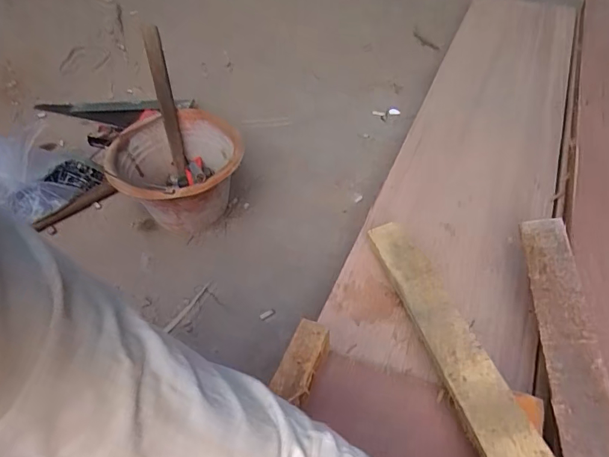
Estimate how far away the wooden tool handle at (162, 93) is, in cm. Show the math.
Endpoints: (148, 24), (183, 179)
True size ≈ 32.5 cm
Size in pixels = √((183 - 148)² + (179 - 24)²) = 159 px
Focal length ≈ 470 px
Depth = focal length · true size / size in pixels = 470 · 32.5 / 159 = 96.1 cm
